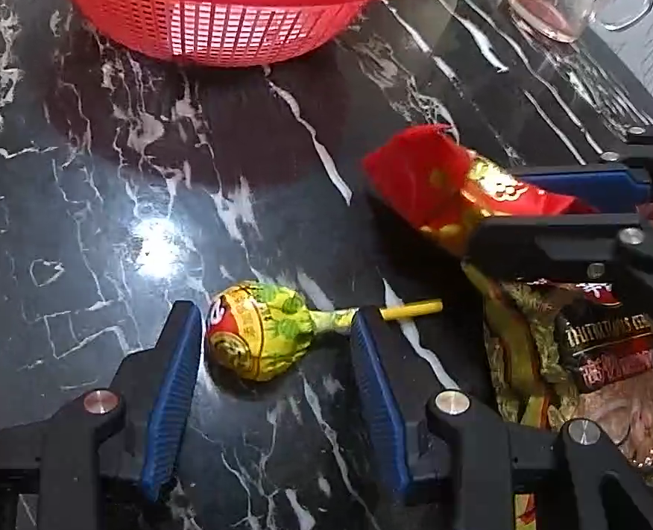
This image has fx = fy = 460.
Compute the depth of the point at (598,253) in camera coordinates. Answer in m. Approx. 0.105 meters.
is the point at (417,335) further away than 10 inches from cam No.
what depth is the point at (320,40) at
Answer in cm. Approx. 17.4 centimeters.
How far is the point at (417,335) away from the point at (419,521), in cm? Approx. 6.1 centimeters.
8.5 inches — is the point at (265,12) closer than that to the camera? Yes.
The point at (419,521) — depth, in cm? Approx. 12.1 centimeters.
